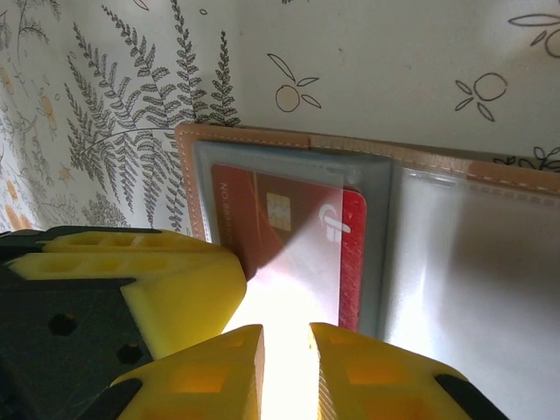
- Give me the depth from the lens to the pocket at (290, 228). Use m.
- 0.099 m
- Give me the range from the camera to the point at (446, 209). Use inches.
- 3.0 in
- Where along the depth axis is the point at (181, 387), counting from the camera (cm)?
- 6.8 cm
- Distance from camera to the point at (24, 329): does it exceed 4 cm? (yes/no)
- yes
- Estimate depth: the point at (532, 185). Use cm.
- 6.5 cm
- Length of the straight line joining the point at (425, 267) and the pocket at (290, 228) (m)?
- 0.037 m
